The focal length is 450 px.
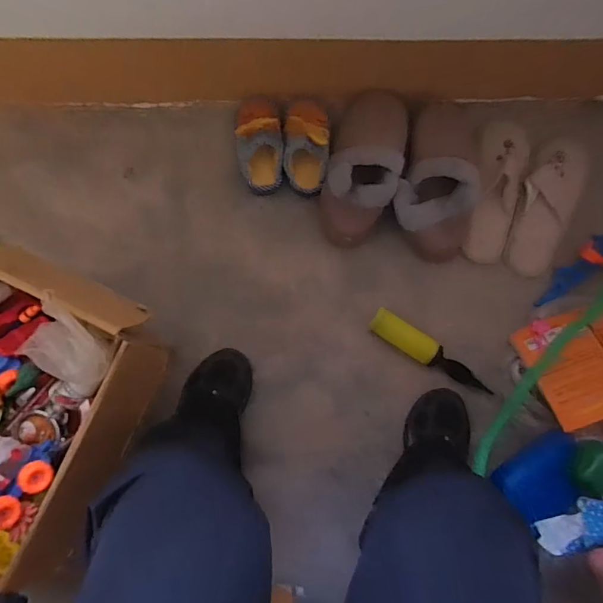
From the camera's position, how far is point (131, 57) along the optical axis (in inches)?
33.69

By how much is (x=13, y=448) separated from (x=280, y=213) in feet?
1.71

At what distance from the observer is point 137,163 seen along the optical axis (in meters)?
0.81

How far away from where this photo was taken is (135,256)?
0.81m

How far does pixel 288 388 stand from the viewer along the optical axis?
2.600 ft

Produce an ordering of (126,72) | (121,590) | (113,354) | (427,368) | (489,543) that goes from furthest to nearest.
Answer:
(126,72)
(427,368)
(113,354)
(489,543)
(121,590)

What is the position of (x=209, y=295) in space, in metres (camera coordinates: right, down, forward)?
(-0.166, -0.010, 0.815)

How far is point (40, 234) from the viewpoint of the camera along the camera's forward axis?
819mm

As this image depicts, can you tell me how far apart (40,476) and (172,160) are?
0.54 m

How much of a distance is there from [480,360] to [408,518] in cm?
49.1

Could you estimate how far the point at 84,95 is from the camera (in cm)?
87.9

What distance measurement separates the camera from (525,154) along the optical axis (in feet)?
2.57

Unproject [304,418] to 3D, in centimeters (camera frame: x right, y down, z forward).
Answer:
(0.6, 20.3, 78.1)

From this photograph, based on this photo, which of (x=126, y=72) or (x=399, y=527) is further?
(x=126, y=72)

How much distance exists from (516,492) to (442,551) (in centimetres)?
42.2

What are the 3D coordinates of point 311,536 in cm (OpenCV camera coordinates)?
(1.7, 38.8, 74.2)

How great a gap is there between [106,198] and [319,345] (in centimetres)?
46.6

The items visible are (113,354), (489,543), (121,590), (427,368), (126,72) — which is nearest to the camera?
(121,590)

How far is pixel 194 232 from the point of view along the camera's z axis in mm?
806

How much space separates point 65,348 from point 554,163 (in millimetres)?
830

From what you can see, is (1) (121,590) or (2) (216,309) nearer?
(1) (121,590)

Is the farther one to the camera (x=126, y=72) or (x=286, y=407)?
(x=126, y=72)

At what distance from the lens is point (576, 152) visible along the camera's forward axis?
77.1 cm
